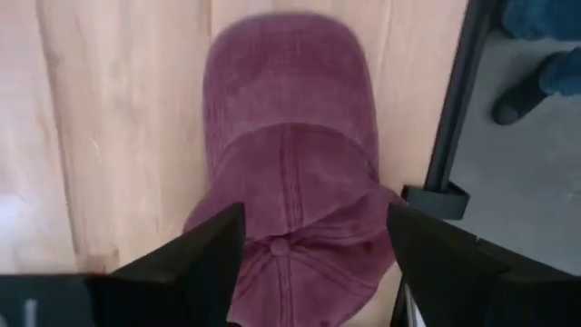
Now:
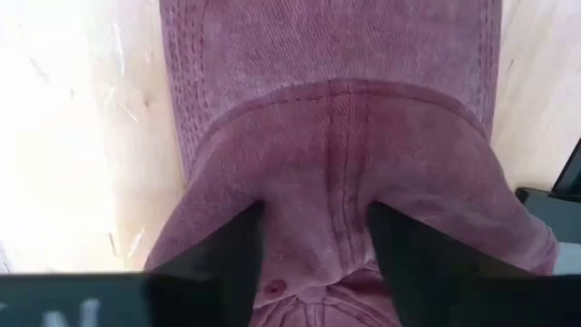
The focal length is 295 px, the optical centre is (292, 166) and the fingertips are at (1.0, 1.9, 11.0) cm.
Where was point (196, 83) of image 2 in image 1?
[221, 126]
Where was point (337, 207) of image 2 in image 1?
[287, 190]
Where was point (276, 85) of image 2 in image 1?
[257, 126]
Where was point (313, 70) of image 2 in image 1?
[274, 119]
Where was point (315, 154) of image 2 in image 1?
[275, 160]
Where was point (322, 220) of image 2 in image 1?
[279, 198]
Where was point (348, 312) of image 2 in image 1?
[304, 263]
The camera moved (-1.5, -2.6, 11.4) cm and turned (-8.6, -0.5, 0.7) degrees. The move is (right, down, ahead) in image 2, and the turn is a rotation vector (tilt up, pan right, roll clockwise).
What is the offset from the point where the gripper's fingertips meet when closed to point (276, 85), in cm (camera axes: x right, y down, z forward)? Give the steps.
Match in image 1: (257, 126)
Lens distortion: too large to triangulate
Depth by eye ≈ 12.7 cm
Right of the camera = (x - centre x) · depth / focal length = (276 - 292) · 12.7 / 295 = -0.7 cm
Down from the camera = (y - centre y) · depth / focal length = (85 - 166) · 12.7 / 295 = -3.5 cm
From the fingertips = (right, down, depth) - fingertips = (-0.7, -3.5, 12.7) - (1.0, 1.9, 11.0) = (-1.7, -5.4, 1.7) cm
Between the fingers? no
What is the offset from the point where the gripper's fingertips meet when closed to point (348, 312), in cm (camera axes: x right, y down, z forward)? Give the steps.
Match in image 1: (304, 263)
Lens distortion: small
Without the rotation = (304, 263) rotated by (8.6, 0.5, -0.7) degrees = (307, 216)
Shift in y = 216 - 312 = -96 px
Pixels from centre = 216 - 166 = 50 px
Depth = (focal length · move down - pixels from centre · move ahead) / shift = (295 · (-2.6) - 50 · 11.4) / (-96) = (-767 - 570) / (-96) = -1337 / (-96) = 13.9 cm
Right of the camera = (x - centre x) · depth / focal length = (348 - 292) · 13.9 / 295 = 2.6 cm
Down from the camera = (y - centre y) · depth / focal length = (312 - 166) · 13.9 / 295 = 6.9 cm
From the fingertips = (right, down, depth) - fingertips = (2.6, 6.9, 13.9) - (1.0, 1.9, 11.0) = (1.6, 5.0, 2.9) cm
Between the fingers? no
